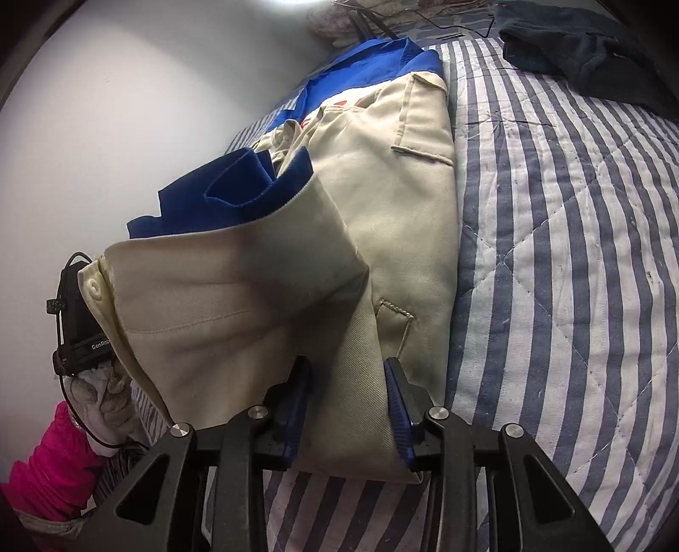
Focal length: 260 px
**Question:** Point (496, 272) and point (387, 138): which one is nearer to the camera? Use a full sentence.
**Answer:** Between point (496, 272) and point (387, 138), the one that comes first in depth is point (496, 272).

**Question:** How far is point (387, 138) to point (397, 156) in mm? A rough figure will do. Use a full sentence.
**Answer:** Going straight from point (387, 138) to point (397, 156) covers 23 mm.

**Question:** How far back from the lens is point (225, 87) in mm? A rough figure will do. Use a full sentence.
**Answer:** From the viewpoint of this photo, point (225, 87) is 534 mm away.

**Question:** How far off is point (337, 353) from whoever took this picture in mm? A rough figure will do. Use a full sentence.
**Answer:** Point (337, 353) lies at roughly 109 mm from the camera.

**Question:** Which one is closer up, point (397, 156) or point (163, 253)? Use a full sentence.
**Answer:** Depth-wise, of point (397, 156) and point (163, 253), the nearer is point (163, 253).

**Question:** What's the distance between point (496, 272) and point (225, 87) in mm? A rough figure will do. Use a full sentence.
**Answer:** The direct distance between point (496, 272) and point (225, 87) works out to 829 mm.

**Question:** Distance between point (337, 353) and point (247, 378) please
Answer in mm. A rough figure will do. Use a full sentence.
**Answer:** The Euclidean distance from point (337, 353) to point (247, 378) measures 40 mm.

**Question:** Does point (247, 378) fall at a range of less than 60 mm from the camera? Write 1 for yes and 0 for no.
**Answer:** 0

